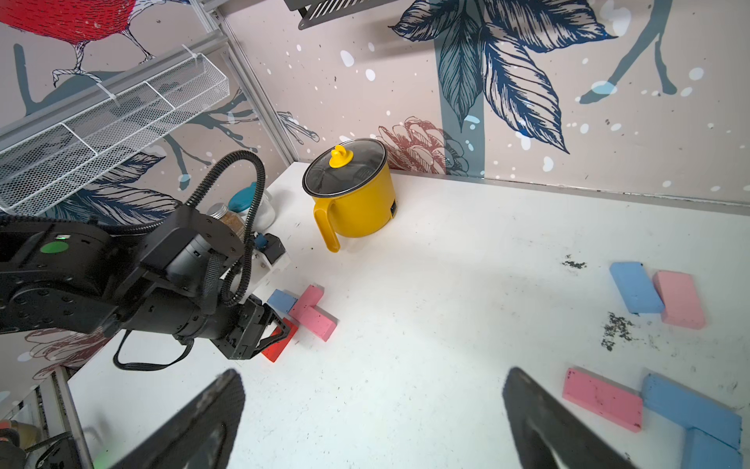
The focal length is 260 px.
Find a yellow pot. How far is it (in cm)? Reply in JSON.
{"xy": [347, 183], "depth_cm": 45.9}
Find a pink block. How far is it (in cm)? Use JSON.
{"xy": [595, 394], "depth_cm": 27.1}
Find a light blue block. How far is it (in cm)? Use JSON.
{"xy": [636, 289], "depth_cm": 32.2}
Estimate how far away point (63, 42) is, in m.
0.489
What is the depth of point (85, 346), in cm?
58.8
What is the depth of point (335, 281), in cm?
49.0
